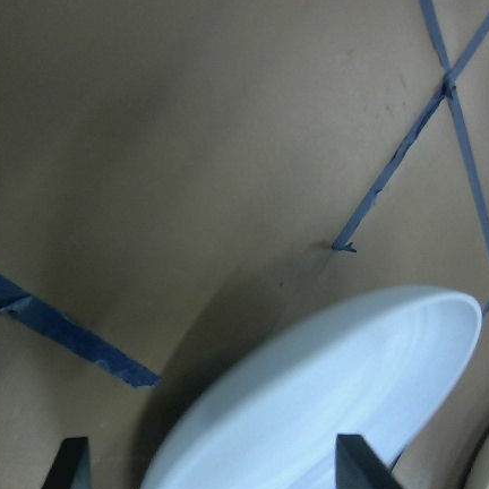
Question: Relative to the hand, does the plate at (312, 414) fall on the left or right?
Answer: right

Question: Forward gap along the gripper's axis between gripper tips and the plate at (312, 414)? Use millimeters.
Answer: 139

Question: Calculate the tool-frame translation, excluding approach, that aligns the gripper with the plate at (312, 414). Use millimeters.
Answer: right: 70 and down: 41

